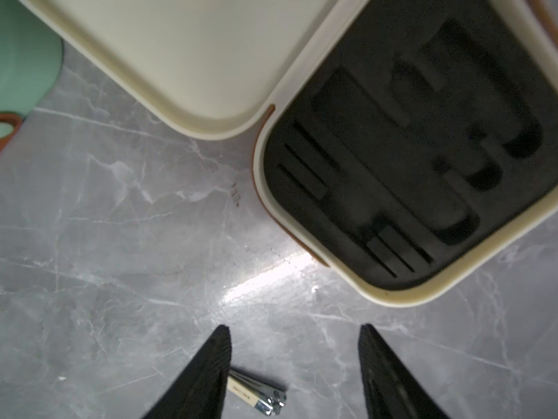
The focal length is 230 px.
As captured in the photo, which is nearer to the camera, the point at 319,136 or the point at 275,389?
the point at 319,136

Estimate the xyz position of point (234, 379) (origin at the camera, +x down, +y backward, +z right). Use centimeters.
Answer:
(11.2, -16.9, -3.1)

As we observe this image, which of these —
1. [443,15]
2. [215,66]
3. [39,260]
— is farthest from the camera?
[39,260]

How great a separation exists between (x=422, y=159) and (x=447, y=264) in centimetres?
4.9

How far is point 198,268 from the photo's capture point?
0.471 feet

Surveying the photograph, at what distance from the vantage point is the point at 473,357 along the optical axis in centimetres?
14.7

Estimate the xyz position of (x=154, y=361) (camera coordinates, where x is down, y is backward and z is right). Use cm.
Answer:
(10.4, -17.5, -9.1)

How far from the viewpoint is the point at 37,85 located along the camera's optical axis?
10.2 centimetres

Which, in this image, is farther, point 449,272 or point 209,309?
point 209,309

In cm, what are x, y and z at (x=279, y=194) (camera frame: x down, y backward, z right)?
(-0.6, -10.4, 0.0)

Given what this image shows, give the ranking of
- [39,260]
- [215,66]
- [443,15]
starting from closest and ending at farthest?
1. [443,15]
2. [215,66]
3. [39,260]

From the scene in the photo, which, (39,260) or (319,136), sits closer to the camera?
(319,136)

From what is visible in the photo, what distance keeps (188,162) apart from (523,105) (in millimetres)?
142

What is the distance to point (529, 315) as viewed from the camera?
134 millimetres

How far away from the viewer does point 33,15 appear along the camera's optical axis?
0.290 feet

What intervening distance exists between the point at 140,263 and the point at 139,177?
2.04 inches

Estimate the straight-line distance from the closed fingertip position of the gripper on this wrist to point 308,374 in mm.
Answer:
91

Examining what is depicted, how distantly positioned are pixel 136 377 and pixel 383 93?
0.781ft

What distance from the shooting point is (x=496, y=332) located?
0.14 meters

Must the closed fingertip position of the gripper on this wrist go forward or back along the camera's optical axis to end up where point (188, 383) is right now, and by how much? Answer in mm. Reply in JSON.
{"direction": "back", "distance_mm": 22}

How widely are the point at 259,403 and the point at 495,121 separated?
20.9cm

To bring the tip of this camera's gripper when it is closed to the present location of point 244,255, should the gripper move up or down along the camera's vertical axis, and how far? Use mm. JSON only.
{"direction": "up", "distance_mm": 24}

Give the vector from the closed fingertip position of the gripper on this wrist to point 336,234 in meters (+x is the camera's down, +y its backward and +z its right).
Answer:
(-0.039, -0.012, 0.025)

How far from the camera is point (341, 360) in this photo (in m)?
0.16

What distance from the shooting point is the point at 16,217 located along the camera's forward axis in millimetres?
142

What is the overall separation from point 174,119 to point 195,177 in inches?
1.23

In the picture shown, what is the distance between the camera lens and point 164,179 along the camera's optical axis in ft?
0.41
